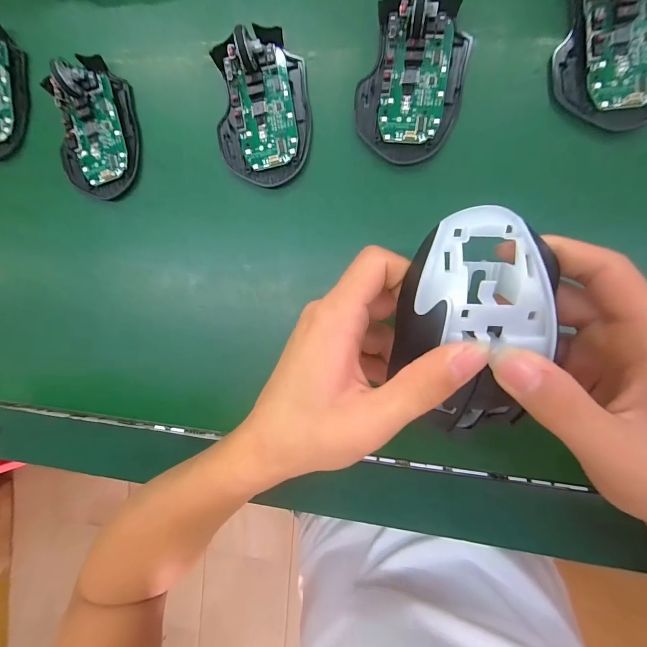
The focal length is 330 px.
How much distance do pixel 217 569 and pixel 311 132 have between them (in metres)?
1.43

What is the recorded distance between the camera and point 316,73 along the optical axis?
254mm

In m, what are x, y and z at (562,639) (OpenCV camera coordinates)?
(0.185, 0.244, 0.253)

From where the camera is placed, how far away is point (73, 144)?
27.6 cm

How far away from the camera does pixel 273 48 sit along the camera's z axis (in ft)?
0.82

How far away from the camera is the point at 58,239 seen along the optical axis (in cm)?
62.9

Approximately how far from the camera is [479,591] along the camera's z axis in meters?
0.27

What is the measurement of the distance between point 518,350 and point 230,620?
1504 mm

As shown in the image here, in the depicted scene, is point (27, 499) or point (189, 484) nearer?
point (189, 484)

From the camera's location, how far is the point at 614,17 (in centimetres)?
21.3

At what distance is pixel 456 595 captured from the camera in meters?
0.26

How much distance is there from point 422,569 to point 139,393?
79.0 cm

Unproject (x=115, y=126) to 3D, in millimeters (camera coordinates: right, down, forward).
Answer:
(-174, -166, 275)

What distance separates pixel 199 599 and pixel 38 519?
76.4 centimetres

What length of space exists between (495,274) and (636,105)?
18.7 cm

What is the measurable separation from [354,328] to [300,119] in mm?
193

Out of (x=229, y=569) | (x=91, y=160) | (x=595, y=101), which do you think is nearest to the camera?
(x=595, y=101)

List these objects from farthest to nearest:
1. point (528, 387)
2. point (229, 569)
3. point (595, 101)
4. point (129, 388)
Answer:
1. point (229, 569)
2. point (129, 388)
3. point (595, 101)
4. point (528, 387)

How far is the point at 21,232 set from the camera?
57.3 cm

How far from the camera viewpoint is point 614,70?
0.22 metres

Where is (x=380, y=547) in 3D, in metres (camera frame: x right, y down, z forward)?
(0.052, 0.207, 0.302)

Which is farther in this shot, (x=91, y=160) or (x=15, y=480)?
(x=15, y=480)

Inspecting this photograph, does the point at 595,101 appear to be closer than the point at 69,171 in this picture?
Yes
